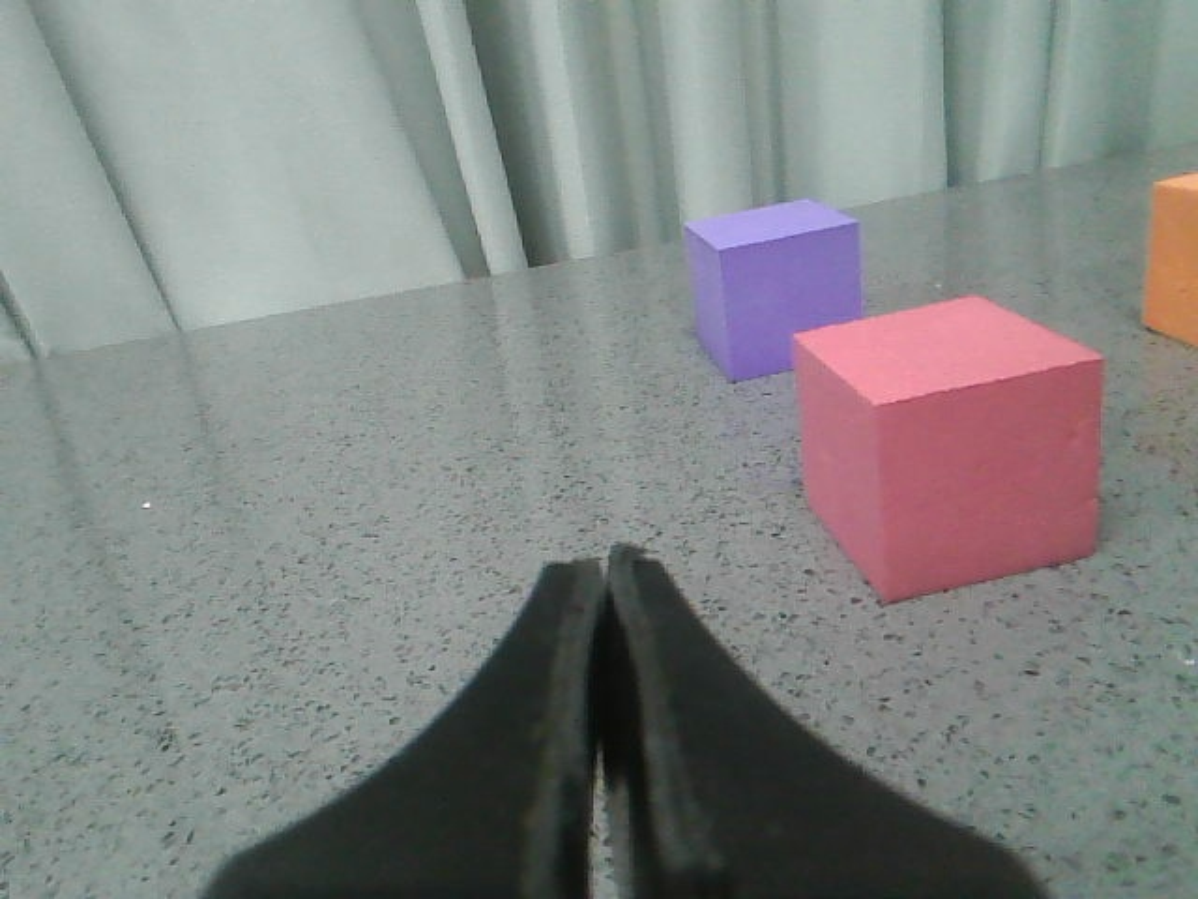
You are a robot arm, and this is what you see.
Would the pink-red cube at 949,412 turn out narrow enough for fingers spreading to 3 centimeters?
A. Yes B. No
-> B
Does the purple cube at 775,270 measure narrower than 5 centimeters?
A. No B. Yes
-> A
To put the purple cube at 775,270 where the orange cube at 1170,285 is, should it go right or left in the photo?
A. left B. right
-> B
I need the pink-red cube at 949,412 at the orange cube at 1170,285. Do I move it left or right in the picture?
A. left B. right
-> B
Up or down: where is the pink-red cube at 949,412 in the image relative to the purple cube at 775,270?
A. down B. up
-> A
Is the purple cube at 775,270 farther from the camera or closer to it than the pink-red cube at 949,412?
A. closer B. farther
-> B
